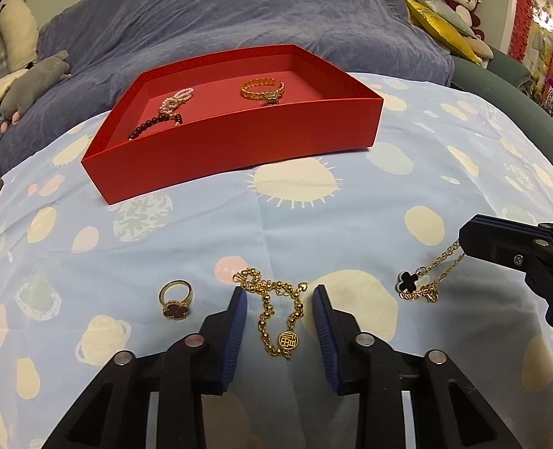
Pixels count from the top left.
Input: Which one is closer to the lens, point <278, 385> or point <193, 346>, in this image?
Output: point <193, 346>
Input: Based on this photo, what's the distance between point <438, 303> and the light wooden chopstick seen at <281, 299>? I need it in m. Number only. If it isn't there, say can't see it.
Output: can't see it
